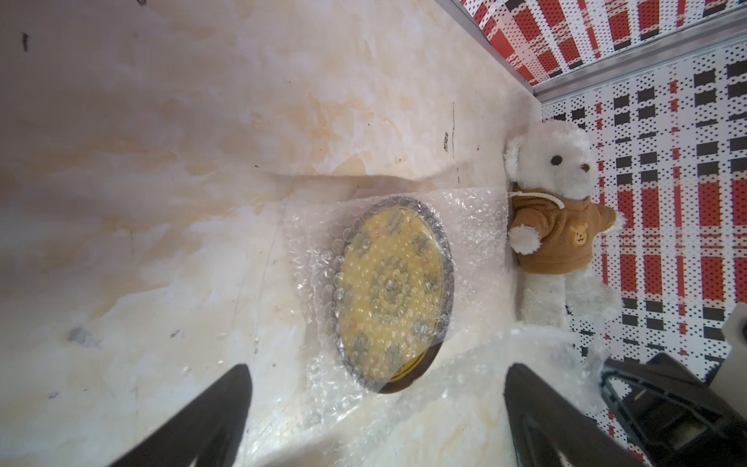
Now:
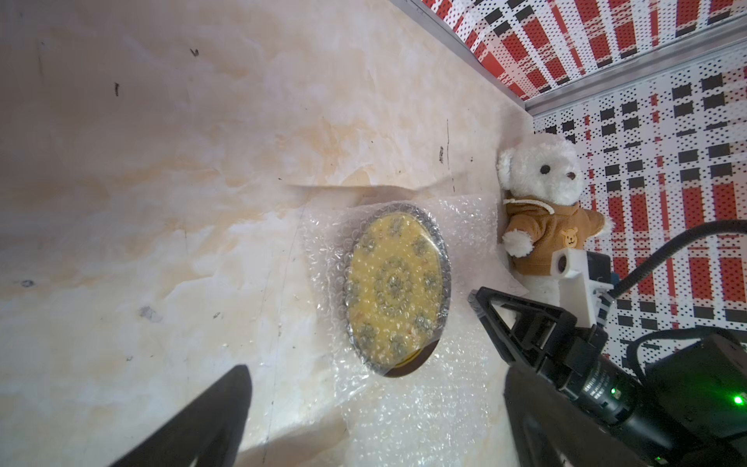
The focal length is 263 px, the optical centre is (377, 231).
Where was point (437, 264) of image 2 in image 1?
[439, 264]
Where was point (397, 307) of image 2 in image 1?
[393, 314]
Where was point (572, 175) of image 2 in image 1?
[586, 167]
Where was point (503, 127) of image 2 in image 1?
[511, 113]
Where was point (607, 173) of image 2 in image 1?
[618, 165]
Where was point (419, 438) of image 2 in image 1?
[416, 452]
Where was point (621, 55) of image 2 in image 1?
[641, 36]
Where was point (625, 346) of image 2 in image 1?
[628, 345]
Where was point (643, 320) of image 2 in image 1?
[649, 320]
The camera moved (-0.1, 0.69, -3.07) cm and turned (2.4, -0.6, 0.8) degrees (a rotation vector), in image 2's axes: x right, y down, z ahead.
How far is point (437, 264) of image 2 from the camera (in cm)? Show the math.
In image 1: (439, 264)
Lens distortion: small
Corrected for the turn = (439, 264) rotated by (-2.4, 0.6, -0.8) degrees = (443, 274)
Disparity in y = 274 − 264 = 10 px
Pixels from centre = 274 − 231 = 43 px
Depth = (focal length × move down − pixels from centre × move ahead) ÷ disparity = (263 × 0.69 − 43 × (-3.07)) ÷ 10 = (181.47 − (-132.01)) ÷ 10 = 313.48 ÷ 10 = 31.3 cm
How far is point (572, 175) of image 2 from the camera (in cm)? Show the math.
In image 1: (586, 167)
Lens distortion: small
Corrected for the turn = (586, 167) rotated by (-2.4, 0.6, -0.8) degrees = (588, 175)
Disparity in x = 588 − 572 = 16 px
Pixels from centre = 588 − 377 = 211 px
Depth = (focal length × move right − pixels from centre × move ahead) ÷ disparity = (263 × (-0.1) − 211 × (-3.07)) ÷ 16 = (-26.3 − (-647.77)) ÷ 16 = 621.47 ÷ 16 = 38.8 cm
